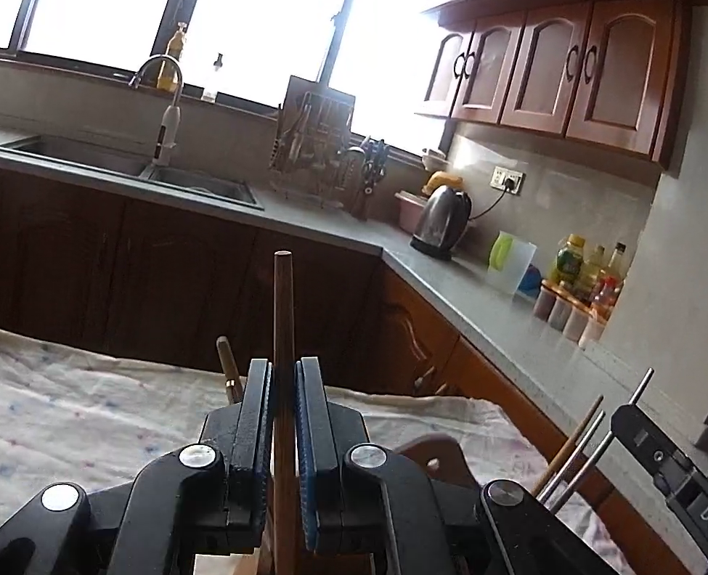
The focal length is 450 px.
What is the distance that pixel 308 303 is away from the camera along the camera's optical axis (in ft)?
4.17

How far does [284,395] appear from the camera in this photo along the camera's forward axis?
0.12m

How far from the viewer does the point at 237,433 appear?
88 mm

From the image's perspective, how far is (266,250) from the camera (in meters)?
1.18

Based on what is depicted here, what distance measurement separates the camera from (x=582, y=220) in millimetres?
1289

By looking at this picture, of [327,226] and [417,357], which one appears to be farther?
[327,226]

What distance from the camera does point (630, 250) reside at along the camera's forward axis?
109.5 centimetres

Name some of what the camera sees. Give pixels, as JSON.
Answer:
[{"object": "sink", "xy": [149, 166]}, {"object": "wooden chopstick", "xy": [281, 319]}]

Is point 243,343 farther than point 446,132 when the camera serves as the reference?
No

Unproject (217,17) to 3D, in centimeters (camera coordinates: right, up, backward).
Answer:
(-52.0, 109.8, -152.4)

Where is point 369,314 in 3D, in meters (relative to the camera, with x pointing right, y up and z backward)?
(0.046, -0.077, -1.277)

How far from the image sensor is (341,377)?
1338 mm

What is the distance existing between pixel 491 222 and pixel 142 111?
138.5 cm

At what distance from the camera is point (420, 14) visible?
1654 mm

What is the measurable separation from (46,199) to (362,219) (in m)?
1.06

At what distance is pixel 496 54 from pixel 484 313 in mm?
937

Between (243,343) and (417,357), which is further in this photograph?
(243,343)

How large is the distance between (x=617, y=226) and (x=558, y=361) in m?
0.57
